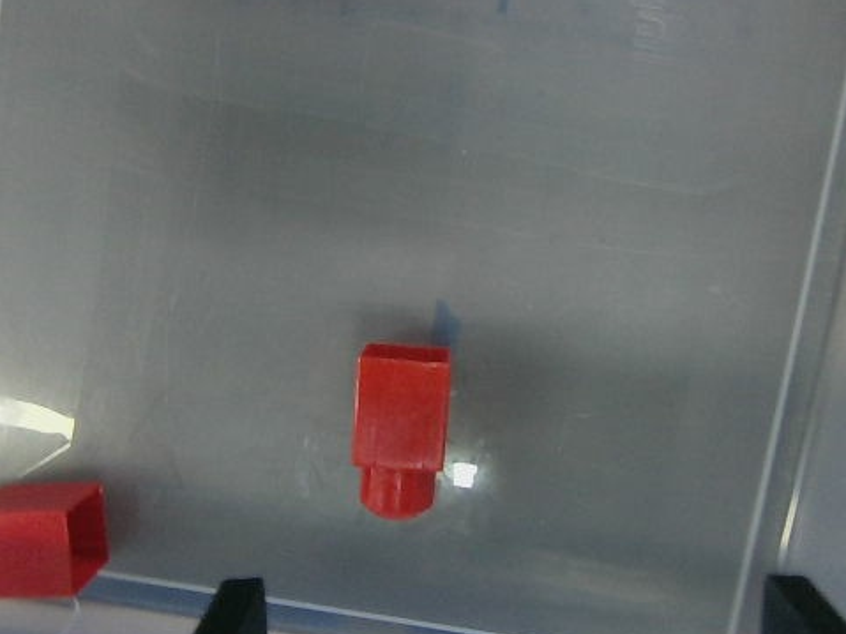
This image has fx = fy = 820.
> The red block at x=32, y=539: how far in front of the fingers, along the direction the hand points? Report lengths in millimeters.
That'd be 110 mm.
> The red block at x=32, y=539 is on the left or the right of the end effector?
That's left.
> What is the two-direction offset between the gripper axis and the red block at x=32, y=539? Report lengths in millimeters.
It's 154 mm left and 36 mm down.
